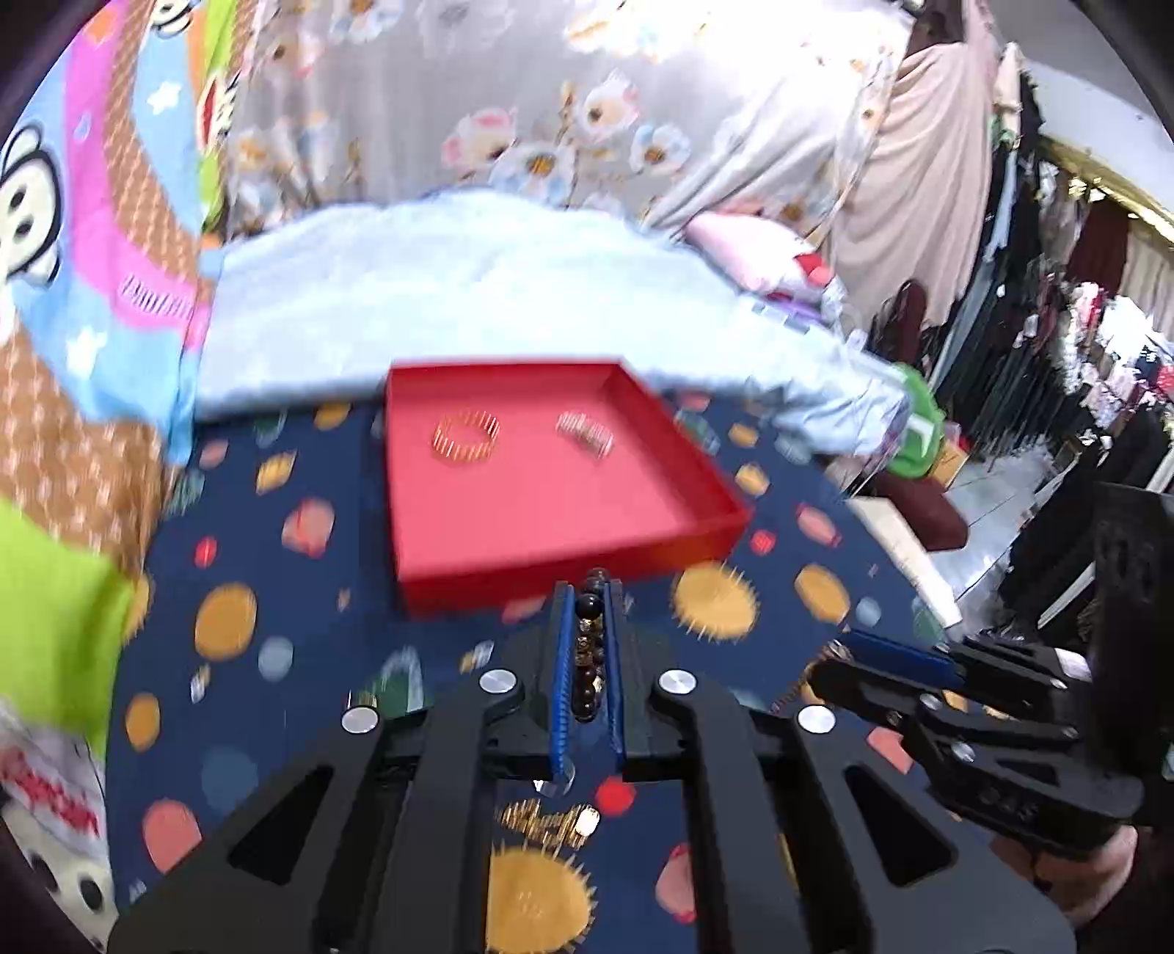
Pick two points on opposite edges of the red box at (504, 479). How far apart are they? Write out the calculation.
Physical size ≈ 25.3 cm
Edge pixels: (389, 493), (705, 455)
Size in the image = √((705 - 389)² + (493 - 455)²) = 318 px
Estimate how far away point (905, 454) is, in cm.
112.2
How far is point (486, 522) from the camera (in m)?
0.32
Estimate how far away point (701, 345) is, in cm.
61.0
